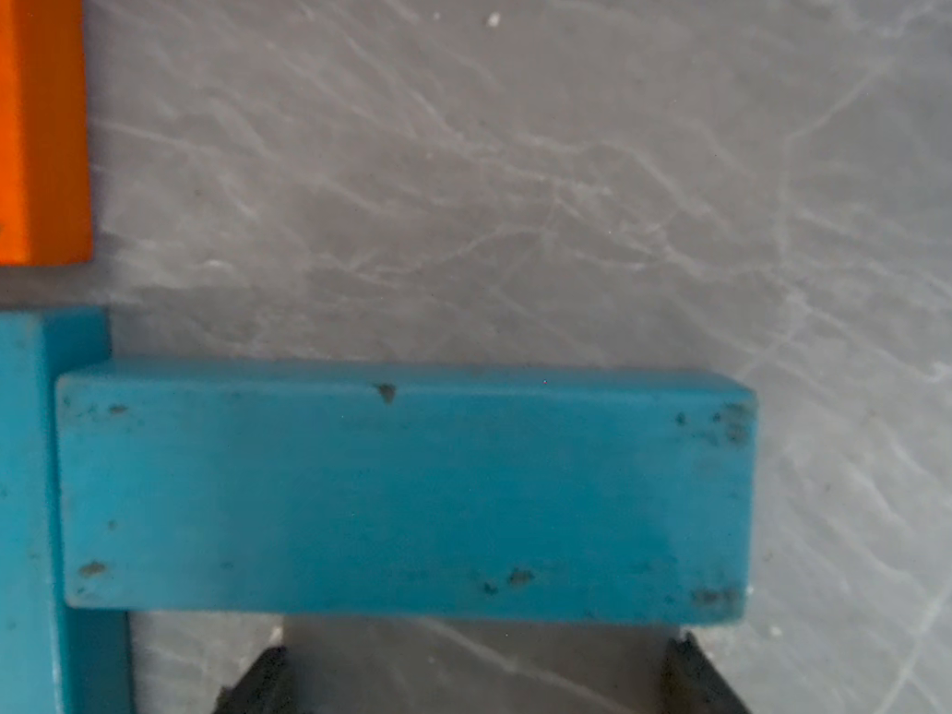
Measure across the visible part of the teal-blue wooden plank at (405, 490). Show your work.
True size: about 8.9 cm
Edges: (63, 482), (750, 500)
Size in the image = sqrt((750 - 63)^2 + (500 - 482)^2) = 687 px
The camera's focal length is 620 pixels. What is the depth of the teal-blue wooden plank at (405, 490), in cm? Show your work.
Depth = focal length * true size / size in the image = 620 * 8.9 / 687 = 8.0 cm
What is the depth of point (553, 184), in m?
0.090
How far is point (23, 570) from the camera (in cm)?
8.2
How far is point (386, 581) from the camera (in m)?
0.081
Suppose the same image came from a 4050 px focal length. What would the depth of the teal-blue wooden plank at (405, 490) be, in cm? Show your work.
Depth = focal length * true size / size in the image = 4050 * 8.9 / 687 = 52.5 cm
